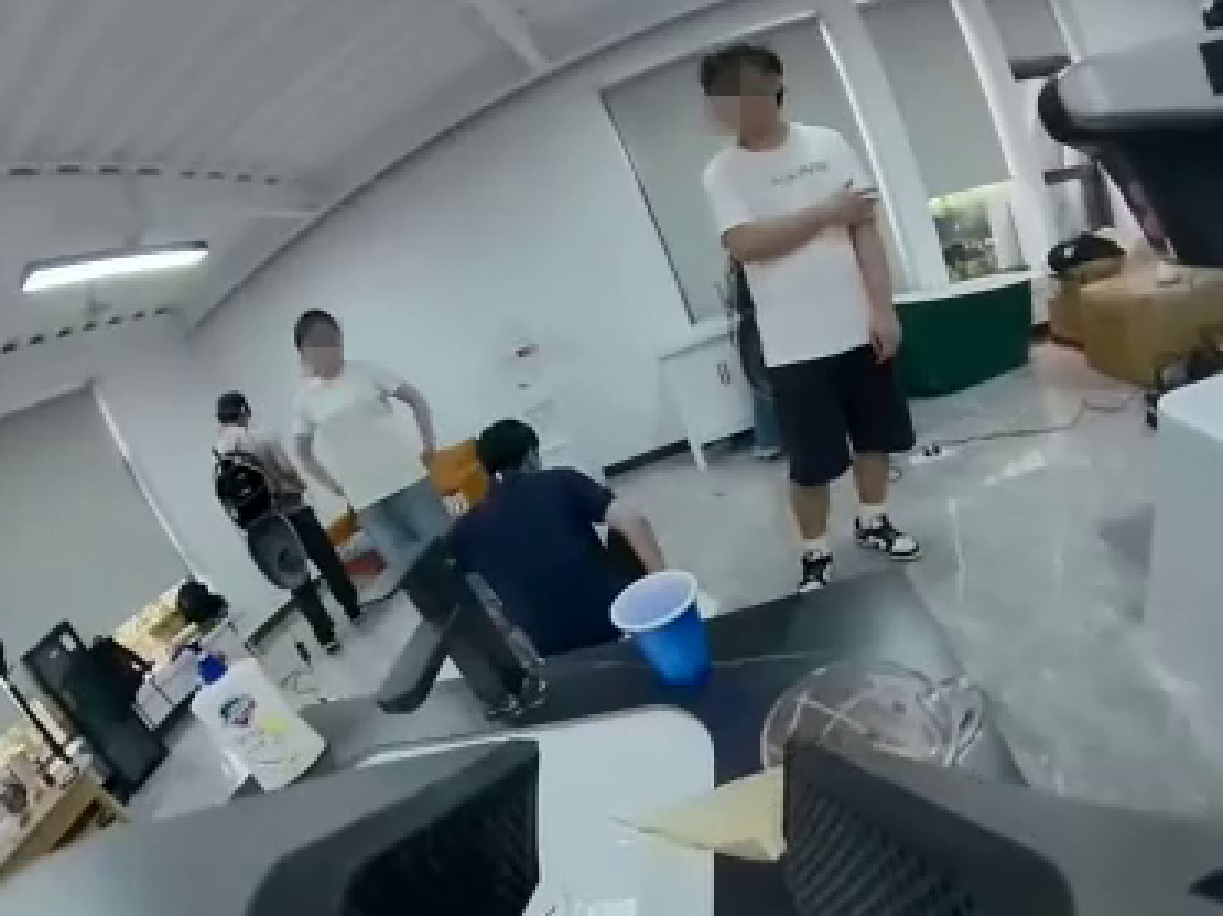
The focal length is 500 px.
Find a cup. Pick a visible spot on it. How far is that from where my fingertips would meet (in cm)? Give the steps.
Where the fingertips would meet: pixel (694, 736), depth ≈ 11.0 cm
Cup: pixel (656, 610), depth ≈ 39.7 cm
Ahead = object depth - fingertip depth = 39.7 - 11.0 = 28.7 cm
Right of the fingertips ≈ -1.1 cm
Down from the fingertips ≈ 3.0 cm
Distance = sqrt(ahead^2 + right^2 + down^2) = sqrt(28.7^2 + (-1.1)^2 + 3.0^2) = 28.9 cm
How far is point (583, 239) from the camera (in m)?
3.009
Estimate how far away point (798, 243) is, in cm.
119.8
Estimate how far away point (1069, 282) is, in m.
2.365
